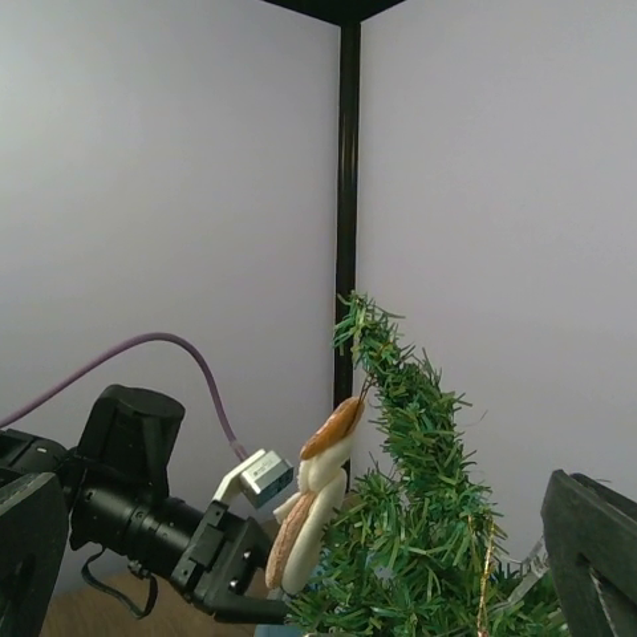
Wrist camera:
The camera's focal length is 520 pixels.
Query: how far left right up down to get on the tree at (410, 560)
Measure in cm. No need to be exact.
Result: Right: 5 centimeters, down: 14 centimeters
Query: How far forward is the tree at (410, 560), measured from the fingertips along where the gripper points? Measure in cm. No need to be exact.
Result: 11 centimeters
